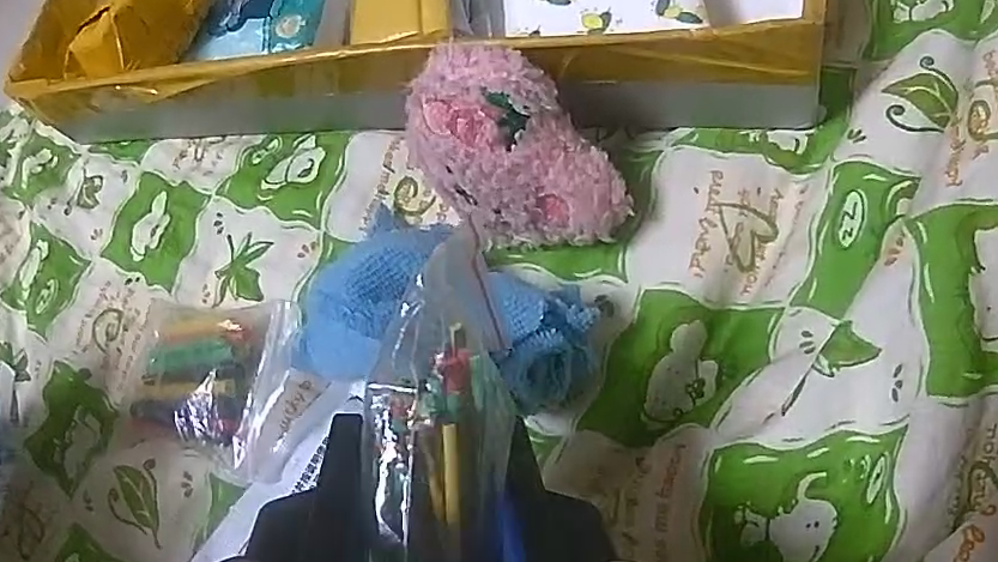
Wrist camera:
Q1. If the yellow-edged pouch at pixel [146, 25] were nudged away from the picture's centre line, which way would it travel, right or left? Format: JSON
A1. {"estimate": "left"}

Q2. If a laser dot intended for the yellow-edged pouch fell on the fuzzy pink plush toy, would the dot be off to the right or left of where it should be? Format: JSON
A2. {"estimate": "right"}

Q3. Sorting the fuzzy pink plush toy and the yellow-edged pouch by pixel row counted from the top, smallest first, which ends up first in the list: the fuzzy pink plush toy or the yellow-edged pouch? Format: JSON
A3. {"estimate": "the yellow-edged pouch"}

